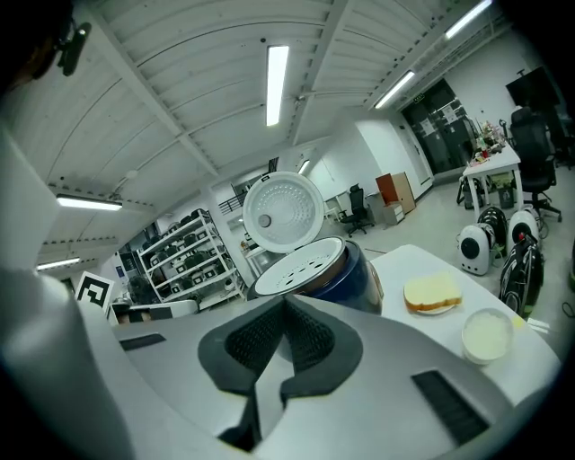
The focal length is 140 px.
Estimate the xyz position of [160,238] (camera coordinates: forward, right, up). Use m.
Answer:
(2.489, -2.891, -0.261)

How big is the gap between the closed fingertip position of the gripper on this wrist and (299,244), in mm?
331

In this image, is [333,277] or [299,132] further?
[299,132]

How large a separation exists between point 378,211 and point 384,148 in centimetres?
152.6

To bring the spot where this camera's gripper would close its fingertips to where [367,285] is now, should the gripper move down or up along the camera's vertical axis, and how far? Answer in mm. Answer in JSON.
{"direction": "down", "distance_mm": 46}

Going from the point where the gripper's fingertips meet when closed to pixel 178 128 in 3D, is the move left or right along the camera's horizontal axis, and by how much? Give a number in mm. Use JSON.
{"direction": "left", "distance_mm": 1372}

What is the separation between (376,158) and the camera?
8.130 feet

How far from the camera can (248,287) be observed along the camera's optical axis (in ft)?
9.769

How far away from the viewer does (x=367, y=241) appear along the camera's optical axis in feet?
7.545

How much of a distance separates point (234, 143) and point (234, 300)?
3.180 meters

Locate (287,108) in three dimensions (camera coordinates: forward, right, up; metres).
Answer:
(2.033, 0.051, 2.197)

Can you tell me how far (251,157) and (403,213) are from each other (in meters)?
3.663

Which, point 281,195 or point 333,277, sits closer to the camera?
point 333,277

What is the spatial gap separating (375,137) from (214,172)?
3.837 meters

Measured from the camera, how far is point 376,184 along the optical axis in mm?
2752

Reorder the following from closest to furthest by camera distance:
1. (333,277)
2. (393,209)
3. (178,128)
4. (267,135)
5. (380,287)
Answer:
(333,277), (380,287), (178,128), (393,209), (267,135)

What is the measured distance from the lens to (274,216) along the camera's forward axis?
1.483 ft

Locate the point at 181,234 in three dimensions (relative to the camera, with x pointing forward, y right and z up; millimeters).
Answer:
(2625, -2346, -152)

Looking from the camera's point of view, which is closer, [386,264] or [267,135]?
[386,264]

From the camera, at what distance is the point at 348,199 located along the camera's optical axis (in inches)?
140.62

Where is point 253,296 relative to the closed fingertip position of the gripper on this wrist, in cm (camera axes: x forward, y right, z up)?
(15.0, -5.7, -9.0)

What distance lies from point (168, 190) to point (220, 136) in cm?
183.8

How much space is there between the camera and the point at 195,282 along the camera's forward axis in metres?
2.581

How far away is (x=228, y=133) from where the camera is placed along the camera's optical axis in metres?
2.051

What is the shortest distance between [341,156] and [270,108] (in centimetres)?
263.7

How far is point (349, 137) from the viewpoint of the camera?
2795mm

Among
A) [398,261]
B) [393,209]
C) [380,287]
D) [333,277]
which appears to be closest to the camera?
[333,277]
